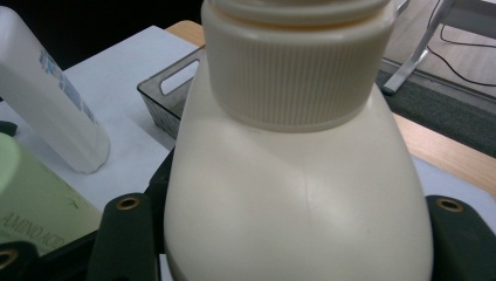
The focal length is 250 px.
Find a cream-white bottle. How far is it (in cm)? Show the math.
Location: (39, 91)
Edge pixels: (18, 112), (65, 75)
Apparent span = sqrt((65 - 18)^2 + (112 - 75)^2) = 60 px
Physical span ≈ 6.7 cm
Distance from the camera = focal length * physical span / apparent span = 250 * 6.7 / 60 = 27.9 cm
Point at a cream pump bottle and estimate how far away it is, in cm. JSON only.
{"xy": [295, 203], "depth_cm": 6.2}
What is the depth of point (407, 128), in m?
0.424
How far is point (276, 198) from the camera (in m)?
0.063
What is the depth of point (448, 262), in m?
0.058
